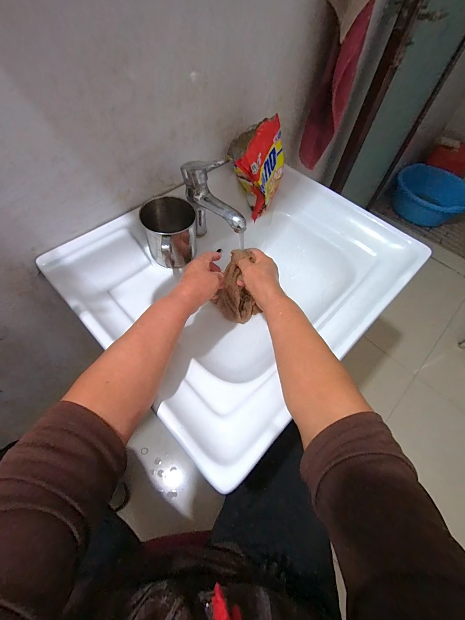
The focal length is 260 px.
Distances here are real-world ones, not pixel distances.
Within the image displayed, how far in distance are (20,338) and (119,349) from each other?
14.08 inches

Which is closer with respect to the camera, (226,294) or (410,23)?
(226,294)

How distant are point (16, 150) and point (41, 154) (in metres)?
0.030

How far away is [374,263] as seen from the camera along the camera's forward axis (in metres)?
0.574

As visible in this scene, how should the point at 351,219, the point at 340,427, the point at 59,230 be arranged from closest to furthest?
the point at 340,427 → the point at 59,230 → the point at 351,219

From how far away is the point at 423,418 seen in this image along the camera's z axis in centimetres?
118.1

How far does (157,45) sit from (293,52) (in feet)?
1.132

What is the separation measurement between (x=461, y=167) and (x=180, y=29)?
91.42 inches

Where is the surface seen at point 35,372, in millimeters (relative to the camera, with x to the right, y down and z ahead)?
(-465, 147, 623)

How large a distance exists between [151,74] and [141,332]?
0.404m

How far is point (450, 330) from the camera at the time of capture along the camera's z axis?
1328 mm

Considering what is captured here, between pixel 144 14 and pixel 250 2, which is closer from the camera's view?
pixel 144 14

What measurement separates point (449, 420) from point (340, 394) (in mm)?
1248

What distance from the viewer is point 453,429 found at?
1150 mm

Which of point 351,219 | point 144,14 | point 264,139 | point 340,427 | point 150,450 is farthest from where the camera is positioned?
point 150,450

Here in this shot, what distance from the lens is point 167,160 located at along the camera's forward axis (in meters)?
0.524

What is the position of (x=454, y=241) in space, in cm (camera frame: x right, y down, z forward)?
(143.2, -44.4, 170.8)

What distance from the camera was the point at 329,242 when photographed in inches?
24.83

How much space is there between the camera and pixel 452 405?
1.184m

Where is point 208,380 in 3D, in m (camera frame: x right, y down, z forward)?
(-0.039, 0.118, 0.440)

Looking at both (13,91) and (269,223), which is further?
(269,223)

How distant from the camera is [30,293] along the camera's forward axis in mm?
494

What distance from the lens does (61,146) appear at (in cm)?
39.2
